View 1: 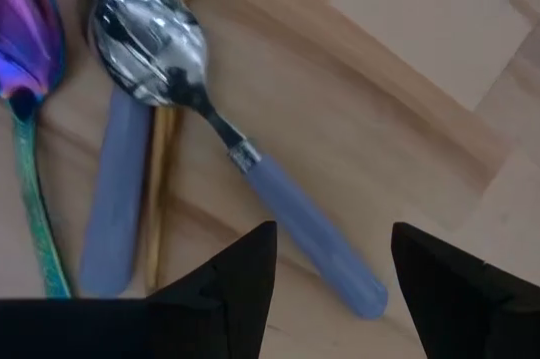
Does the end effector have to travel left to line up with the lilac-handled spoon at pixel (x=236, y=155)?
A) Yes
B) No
A
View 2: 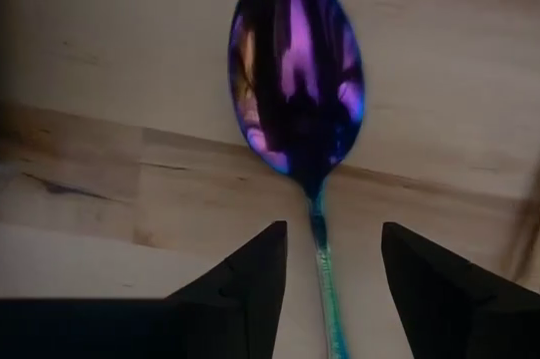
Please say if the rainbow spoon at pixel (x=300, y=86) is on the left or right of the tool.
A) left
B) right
A
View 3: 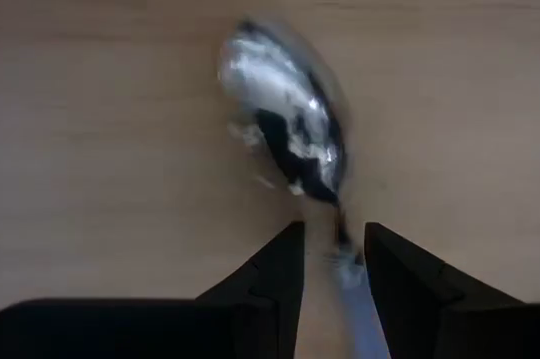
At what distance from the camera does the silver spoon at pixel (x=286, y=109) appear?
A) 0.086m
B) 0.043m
A
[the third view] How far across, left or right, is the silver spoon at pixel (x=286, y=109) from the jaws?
left: 0.016m
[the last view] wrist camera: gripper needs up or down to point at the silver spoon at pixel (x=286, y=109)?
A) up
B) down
A
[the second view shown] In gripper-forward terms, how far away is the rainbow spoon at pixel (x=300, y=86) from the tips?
0.015m
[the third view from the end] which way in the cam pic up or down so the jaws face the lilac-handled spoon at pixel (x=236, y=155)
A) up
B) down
A
